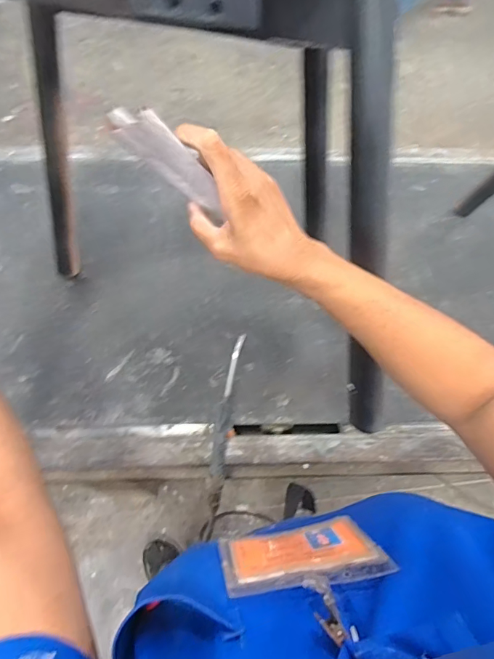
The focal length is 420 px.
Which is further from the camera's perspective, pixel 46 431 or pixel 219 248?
pixel 46 431

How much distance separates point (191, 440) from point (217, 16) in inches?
21.96

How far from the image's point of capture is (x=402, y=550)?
0.874 ft

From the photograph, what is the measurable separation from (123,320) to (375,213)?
0.517 meters

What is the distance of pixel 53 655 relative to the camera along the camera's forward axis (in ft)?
0.660

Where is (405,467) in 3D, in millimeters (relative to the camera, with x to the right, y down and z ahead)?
(314, 276, 851)

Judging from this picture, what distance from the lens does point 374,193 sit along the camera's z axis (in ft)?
1.323

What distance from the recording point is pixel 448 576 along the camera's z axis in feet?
0.773

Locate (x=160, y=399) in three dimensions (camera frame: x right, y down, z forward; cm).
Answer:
(-14.8, 12.0, 71.3)

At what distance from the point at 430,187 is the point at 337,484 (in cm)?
91.8

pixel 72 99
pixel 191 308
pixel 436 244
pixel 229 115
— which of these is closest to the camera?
pixel 191 308

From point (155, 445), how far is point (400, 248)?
608 millimetres

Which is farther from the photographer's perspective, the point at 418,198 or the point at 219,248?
the point at 418,198

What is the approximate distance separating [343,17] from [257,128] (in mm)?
2069

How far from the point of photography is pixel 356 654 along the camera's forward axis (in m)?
0.193

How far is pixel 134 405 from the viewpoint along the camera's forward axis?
70.6 centimetres

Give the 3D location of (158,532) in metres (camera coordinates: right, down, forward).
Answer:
(-0.273, 0.622, 1.276)

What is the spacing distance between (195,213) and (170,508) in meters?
1.178

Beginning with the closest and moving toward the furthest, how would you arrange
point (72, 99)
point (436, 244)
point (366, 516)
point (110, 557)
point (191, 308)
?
point (366, 516)
point (191, 308)
point (436, 244)
point (110, 557)
point (72, 99)

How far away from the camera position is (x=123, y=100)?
2.096m

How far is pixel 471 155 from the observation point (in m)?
1.041

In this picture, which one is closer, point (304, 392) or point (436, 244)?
point (304, 392)

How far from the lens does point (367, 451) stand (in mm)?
700
